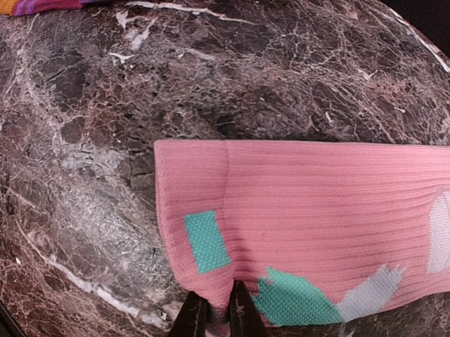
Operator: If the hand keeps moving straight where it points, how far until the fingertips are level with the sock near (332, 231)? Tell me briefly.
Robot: Close to 0.8 cm.
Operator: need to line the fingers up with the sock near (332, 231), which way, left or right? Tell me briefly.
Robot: My answer: right.
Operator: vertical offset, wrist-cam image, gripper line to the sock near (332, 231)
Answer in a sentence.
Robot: Moving 2.5 cm up aligns it.
